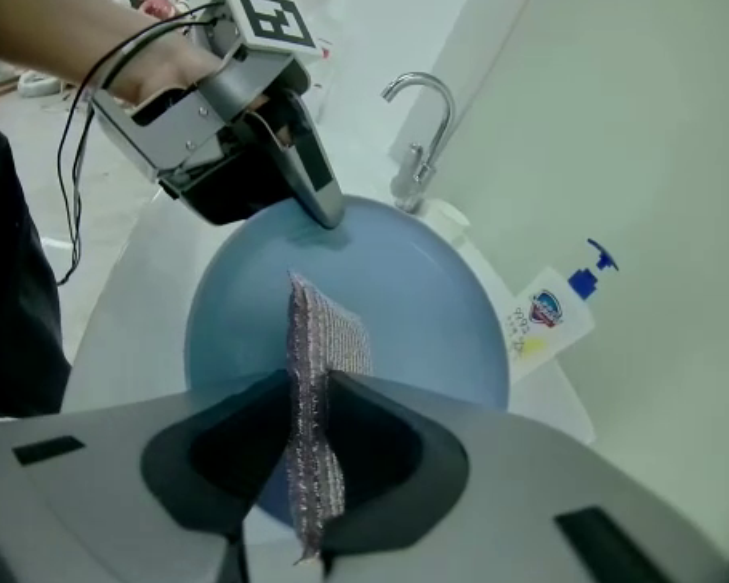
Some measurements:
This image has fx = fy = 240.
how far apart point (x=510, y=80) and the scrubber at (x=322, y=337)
76.8 cm
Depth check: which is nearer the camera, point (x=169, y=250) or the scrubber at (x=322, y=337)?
the scrubber at (x=322, y=337)
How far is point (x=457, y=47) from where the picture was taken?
45.0 cm
